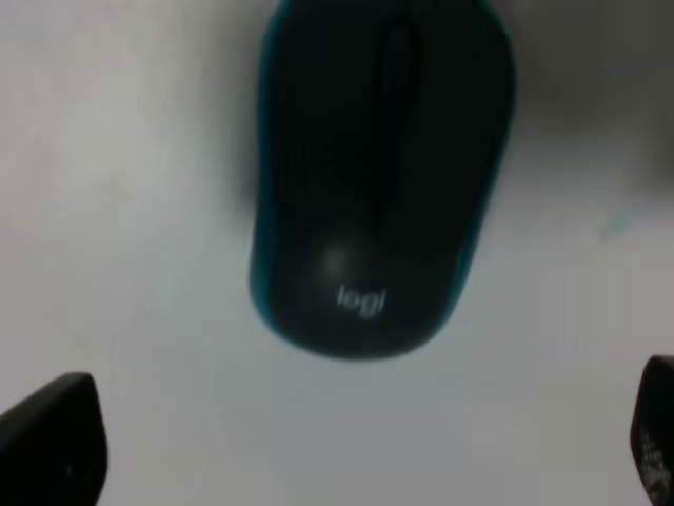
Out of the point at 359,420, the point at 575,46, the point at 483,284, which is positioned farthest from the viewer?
the point at 359,420

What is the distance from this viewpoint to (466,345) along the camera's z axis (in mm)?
206

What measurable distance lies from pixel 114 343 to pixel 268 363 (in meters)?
0.049

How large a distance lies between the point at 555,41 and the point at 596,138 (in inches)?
1.16

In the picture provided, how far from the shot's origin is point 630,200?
18.3 centimetres

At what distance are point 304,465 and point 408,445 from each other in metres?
0.038

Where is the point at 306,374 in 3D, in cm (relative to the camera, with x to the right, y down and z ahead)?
(-1.0, 4.1, 21.2)

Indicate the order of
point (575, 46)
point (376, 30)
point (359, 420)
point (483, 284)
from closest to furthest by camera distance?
point (376, 30) → point (575, 46) → point (483, 284) → point (359, 420)

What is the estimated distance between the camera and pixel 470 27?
0.142 meters

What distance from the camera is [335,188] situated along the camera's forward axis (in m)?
0.146

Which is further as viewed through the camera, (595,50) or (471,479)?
(471,479)

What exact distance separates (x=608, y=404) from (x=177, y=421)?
5.74 inches

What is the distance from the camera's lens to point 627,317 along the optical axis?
0.201 meters

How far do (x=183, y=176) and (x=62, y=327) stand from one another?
2.62 inches

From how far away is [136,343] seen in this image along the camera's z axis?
206 mm

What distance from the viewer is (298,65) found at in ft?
0.471

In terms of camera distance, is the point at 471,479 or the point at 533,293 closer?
the point at 533,293

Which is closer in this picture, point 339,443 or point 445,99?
point 445,99

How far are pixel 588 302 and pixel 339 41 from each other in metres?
0.114

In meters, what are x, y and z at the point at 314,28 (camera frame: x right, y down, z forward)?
(-0.005, -0.048, 0.141)

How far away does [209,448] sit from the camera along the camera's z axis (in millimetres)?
227

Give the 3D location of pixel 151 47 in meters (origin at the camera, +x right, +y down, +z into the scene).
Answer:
(-0.047, -0.051, 0.164)

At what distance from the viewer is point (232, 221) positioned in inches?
7.33
